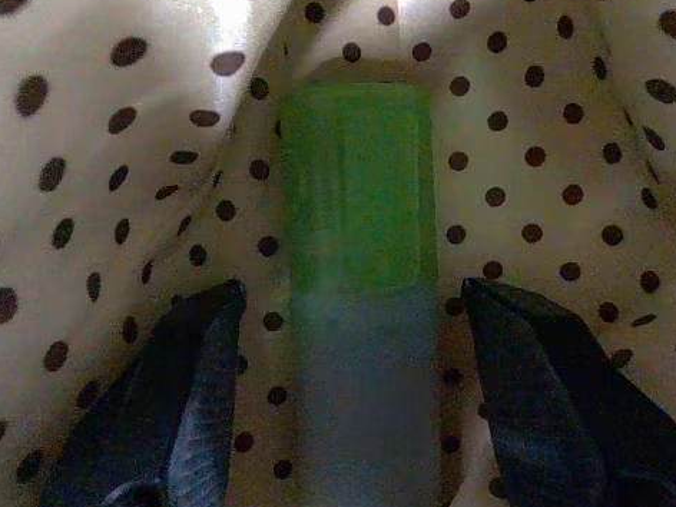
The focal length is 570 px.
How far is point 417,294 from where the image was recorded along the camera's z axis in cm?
9.4

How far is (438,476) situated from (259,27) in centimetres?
7.8

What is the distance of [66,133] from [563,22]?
8.2 cm

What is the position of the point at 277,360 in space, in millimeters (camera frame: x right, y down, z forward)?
(-11, 20, 104)

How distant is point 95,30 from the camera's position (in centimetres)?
6.1

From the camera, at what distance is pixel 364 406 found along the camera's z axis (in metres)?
0.09

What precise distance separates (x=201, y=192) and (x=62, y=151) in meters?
0.03

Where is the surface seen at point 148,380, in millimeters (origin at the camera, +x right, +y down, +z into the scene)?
(-24, 16, 70)

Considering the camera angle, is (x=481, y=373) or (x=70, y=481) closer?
(x=70, y=481)

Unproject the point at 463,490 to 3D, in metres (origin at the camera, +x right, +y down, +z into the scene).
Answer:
(0.022, 0.041, 0.098)

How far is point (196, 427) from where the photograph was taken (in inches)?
2.72

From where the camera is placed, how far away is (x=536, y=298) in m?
0.09

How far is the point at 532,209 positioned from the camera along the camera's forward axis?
0.11 m

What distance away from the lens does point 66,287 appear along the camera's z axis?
0.239 ft

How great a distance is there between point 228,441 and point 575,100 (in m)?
0.08

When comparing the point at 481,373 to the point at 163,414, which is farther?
the point at 481,373

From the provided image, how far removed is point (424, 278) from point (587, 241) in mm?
34

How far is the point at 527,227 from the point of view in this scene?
0.11 m

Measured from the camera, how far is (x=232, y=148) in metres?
0.10

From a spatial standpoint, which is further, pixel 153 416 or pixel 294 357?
pixel 294 357
